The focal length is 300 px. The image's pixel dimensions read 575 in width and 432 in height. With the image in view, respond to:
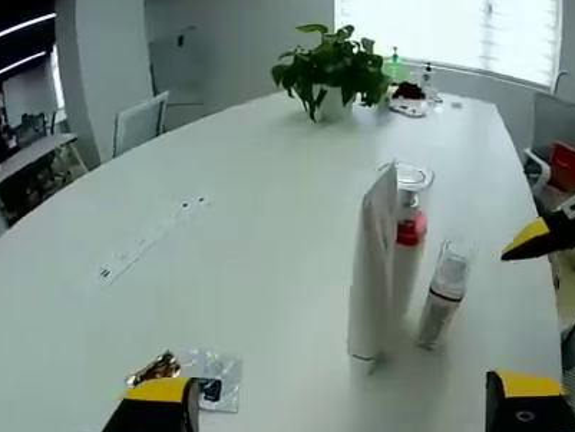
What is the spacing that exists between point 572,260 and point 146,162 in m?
2.257

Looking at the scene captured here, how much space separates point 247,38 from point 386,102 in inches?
79.89

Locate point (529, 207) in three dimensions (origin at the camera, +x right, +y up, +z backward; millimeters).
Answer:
(458, 26, -444)

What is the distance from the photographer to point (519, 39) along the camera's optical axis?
1.461 metres

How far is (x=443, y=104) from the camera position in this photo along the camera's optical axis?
126.9 centimetres

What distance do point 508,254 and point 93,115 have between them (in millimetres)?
2880

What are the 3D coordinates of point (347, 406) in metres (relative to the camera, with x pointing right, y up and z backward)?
(0.046, -0.163, -0.219)

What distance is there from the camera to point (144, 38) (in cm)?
233.7

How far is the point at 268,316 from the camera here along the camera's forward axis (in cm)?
31.8

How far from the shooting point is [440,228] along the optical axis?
0.418m

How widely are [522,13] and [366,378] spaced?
2554 millimetres

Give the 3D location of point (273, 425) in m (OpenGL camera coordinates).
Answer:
(-0.019, -0.174, -0.212)

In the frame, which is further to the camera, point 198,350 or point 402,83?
point 402,83

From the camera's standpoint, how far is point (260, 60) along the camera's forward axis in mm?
2597

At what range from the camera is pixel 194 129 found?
3.491 ft

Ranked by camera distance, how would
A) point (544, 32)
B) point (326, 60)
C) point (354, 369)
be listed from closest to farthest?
point (354, 369), point (326, 60), point (544, 32)

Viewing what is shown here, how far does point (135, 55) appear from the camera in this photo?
233.3 centimetres

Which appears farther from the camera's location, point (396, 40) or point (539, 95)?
point (396, 40)

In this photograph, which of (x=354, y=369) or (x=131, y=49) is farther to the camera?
(x=131, y=49)

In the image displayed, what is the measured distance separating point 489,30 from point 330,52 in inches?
69.42

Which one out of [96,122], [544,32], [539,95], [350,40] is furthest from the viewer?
[96,122]

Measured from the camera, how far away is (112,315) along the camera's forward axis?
0.333 m

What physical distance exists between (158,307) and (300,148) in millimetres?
539
